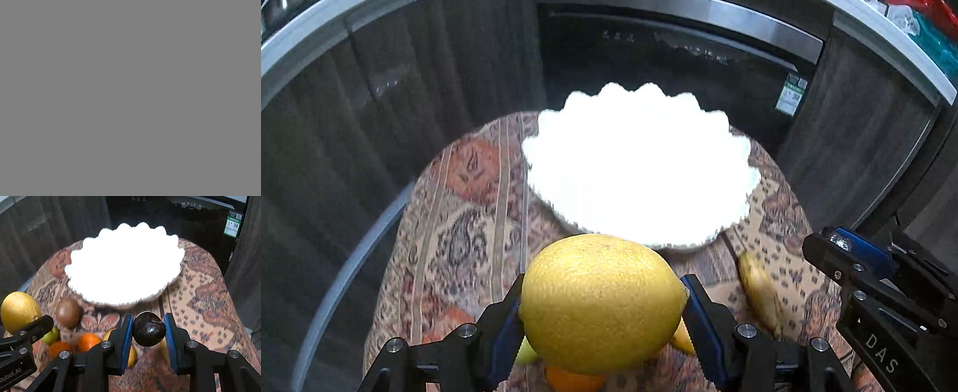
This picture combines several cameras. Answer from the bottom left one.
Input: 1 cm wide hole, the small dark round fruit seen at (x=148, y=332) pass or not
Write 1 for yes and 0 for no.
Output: 0
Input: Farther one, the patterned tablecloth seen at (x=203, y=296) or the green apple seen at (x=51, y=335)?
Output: The patterned tablecloth
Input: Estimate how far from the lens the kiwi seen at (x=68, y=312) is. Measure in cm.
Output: 24.4 cm
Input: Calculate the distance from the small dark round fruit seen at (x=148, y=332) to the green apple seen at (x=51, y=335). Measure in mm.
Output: 238 mm
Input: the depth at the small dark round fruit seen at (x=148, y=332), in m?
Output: 0.105 m
